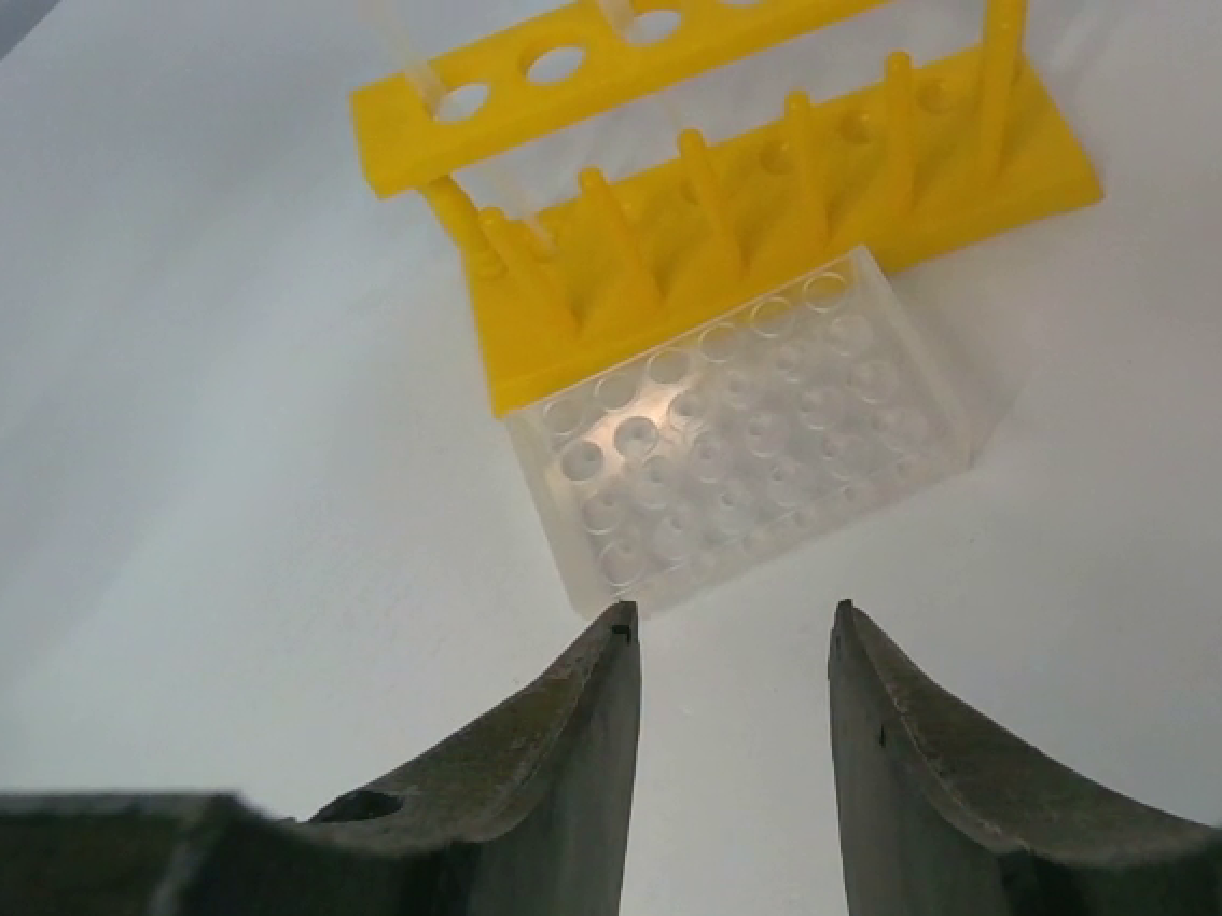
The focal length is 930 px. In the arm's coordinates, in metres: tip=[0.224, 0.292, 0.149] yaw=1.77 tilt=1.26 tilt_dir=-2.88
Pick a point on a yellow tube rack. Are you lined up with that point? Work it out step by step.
Yellow tube rack: pixel (923, 162)
Going straight down, the gripper lands at: (831, 736)
Offset right in the image ≈ 0.041 m
Offset up in the image ≈ 0.204 m
Image right, in the arm's axes = (cos(yaw), sin(yaw)) = (cos(1.77), sin(1.77)) = (-0.198, 0.980)
Image up, in the arm's axes = (-sin(yaw), cos(yaw)) = (-0.980, -0.198)
Move = offset right * image right + offset up * image up = 0.041 * (-0.198, 0.980) + 0.204 * (-0.980, -0.198) = (-0.208, 0.000) m
New position = tip + move = (0.224, 0.292) + (-0.208, 0.000) = (0.016, 0.292) m
Distance to move = sqrt((-0.208)^2 + 0.000^2) = 0.208 m
Lined up (within 0.02 m)? 0.208 >= 0.02, so no
